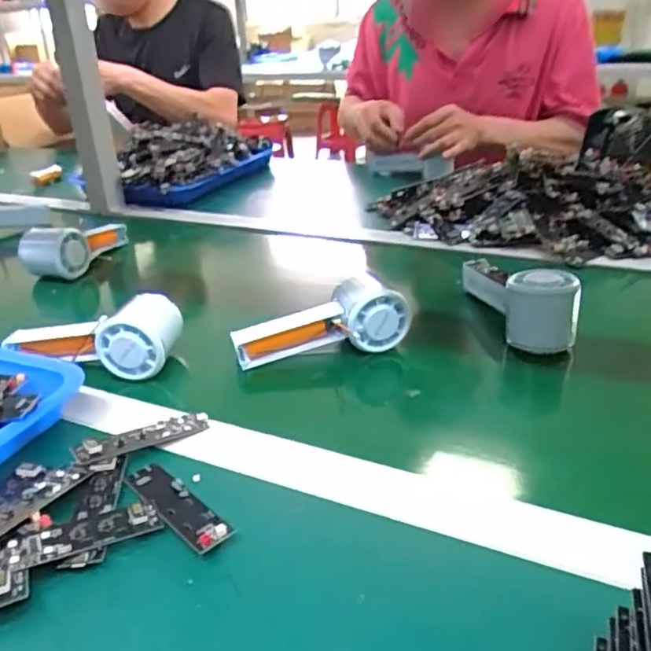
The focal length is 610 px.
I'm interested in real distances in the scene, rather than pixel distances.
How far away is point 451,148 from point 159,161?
1.573 feet

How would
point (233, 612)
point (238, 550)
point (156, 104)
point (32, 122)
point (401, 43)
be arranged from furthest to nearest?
point (32, 122), point (156, 104), point (401, 43), point (238, 550), point (233, 612)

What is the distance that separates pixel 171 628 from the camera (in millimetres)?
299

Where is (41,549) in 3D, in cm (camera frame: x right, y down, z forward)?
(-15.1, 11.9, 32.4)

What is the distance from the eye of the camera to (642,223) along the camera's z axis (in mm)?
723

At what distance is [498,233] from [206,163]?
1.657 ft

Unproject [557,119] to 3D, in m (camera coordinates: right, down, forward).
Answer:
(0.414, -0.368, 1.085)

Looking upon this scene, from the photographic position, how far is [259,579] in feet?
1.05

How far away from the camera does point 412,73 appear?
114.4cm

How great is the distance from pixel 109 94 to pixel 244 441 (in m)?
1.28

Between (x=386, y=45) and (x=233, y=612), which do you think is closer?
(x=233, y=612)

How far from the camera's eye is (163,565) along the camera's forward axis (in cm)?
32.8

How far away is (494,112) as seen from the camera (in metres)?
1.10

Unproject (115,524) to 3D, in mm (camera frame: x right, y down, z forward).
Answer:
(-119, 113, 346)

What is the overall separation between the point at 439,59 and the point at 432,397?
804mm

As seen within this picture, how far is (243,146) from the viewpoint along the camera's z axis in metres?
1.15

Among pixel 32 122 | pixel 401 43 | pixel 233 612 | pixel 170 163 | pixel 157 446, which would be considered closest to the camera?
pixel 233 612

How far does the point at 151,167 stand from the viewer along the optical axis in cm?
101.0

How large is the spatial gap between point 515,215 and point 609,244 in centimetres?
11.3

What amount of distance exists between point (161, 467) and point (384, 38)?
97.4 centimetres

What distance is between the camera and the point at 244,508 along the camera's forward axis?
36.8cm

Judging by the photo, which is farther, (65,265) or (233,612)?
(65,265)

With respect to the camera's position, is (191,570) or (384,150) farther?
(384,150)
